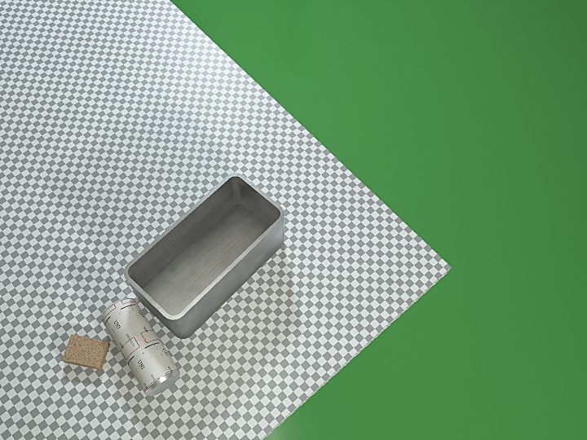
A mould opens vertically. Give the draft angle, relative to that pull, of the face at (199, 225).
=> 0 degrees
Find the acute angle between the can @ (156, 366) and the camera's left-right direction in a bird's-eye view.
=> 54 degrees
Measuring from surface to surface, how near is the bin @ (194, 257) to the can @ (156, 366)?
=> 0.2 inches
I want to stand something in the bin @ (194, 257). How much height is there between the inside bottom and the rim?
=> 3.5 inches
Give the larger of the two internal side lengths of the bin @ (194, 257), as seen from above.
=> 8.4 inches
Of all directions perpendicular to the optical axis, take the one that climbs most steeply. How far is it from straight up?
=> 63 degrees
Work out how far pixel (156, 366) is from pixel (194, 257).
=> 7.3 inches
